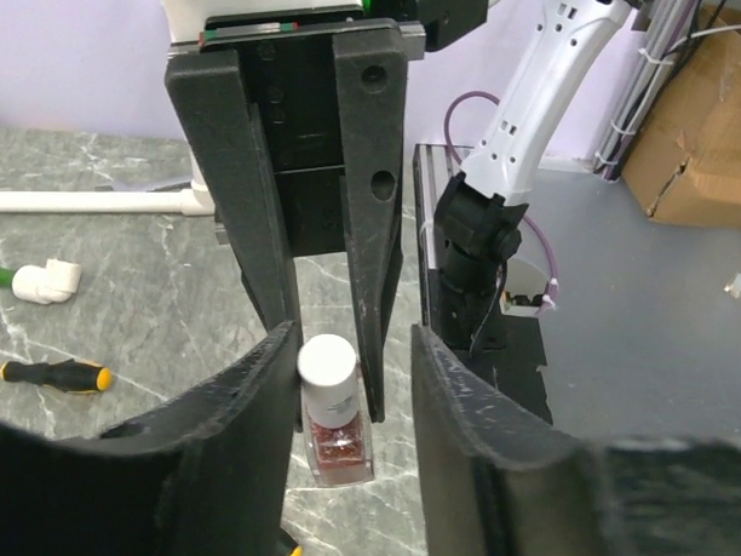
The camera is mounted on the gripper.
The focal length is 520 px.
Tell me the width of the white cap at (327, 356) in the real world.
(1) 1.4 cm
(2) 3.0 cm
(1)
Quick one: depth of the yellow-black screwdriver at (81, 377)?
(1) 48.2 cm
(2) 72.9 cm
(1)
